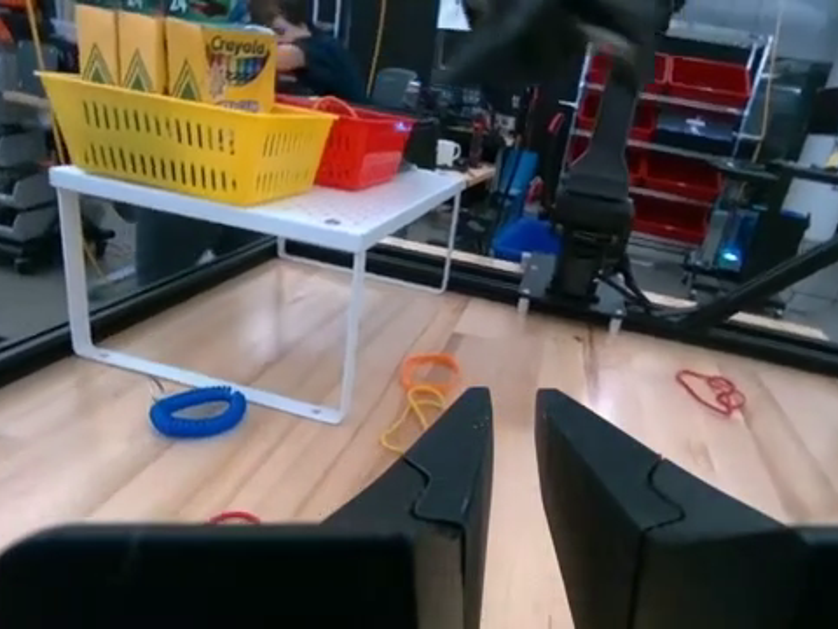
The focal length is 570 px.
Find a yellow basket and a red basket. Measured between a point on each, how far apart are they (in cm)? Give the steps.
Yellow basket: pixel (208, 151), depth ≈ 32.9 cm
Red basket: pixel (360, 163), depth ≈ 44.2 cm
Gap across the image ≈ 7.2 cm
Depth gap = 44.2 - 32.9 = 11.3 cm
Distance = √(gap across the image² + depth gap²) = √(7.2² + 11.3²) = 13.4 cm
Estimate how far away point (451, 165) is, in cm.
213.7
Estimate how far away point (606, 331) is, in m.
0.645
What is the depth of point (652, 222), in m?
3.738
